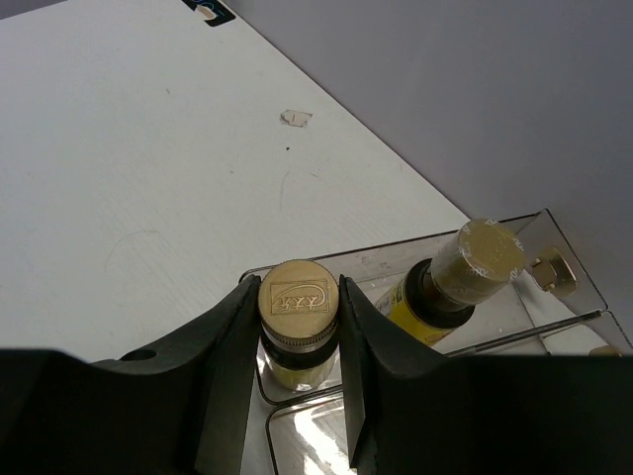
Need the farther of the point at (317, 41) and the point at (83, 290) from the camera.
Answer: point at (317, 41)
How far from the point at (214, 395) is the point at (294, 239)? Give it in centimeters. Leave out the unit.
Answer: 23.4
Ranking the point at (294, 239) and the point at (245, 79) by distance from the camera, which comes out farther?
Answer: point at (245, 79)
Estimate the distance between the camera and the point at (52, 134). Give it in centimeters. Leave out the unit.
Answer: 32.6
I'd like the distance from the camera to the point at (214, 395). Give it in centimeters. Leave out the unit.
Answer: 8.2
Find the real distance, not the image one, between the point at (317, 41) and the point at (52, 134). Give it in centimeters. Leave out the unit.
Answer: 25.2
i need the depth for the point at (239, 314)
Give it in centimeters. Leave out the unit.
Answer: 10.7
